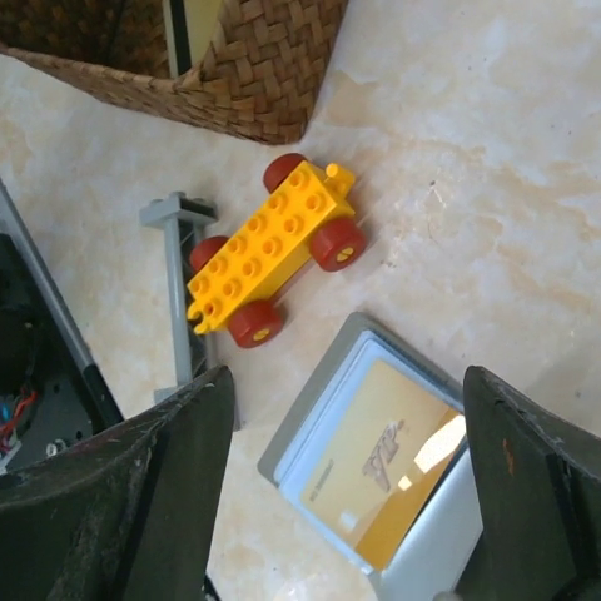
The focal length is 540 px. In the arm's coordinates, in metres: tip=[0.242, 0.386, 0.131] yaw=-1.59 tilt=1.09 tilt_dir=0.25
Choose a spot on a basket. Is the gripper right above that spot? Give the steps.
Basket: at (88, 40)
Going straight down, the gripper lands at: (466, 382)
Offset right in the image ≈ -0.248 m
Offset up in the image ≈ 0.232 m
Image right, in the arm's axes = (cos(yaw), sin(yaw)) = (cos(-1.59), sin(-1.59)) = (-0.019, -1.000)
Image up, in the arm's axes = (-sin(yaw), cos(yaw)) = (1.000, -0.019)
Move = offset right * image right + offset up * image up = -0.248 * (-0.019, -1.000) + 0.232 * (1.000, -0.019) = (0.237, 0.244) m
Target = tip + move = (0.242, 0.386) + (0.237, 0.244) = (0.479, 0.630) m
Length of the move = sqrt(0.237^2 + 0.244^2) = 0.340 m
Lined up (within 0.02 m)? 0.340 >= 0.02, so no
